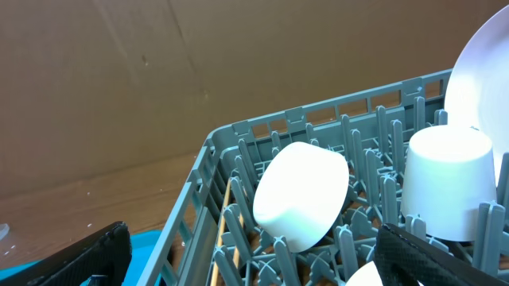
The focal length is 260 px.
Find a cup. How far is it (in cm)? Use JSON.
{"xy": [449, 173], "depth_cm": 20.4}
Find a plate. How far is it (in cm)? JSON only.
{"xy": [478, 86], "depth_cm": 30.0}
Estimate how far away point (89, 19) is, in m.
0.54
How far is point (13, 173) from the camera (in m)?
0.73
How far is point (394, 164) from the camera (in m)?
0.35
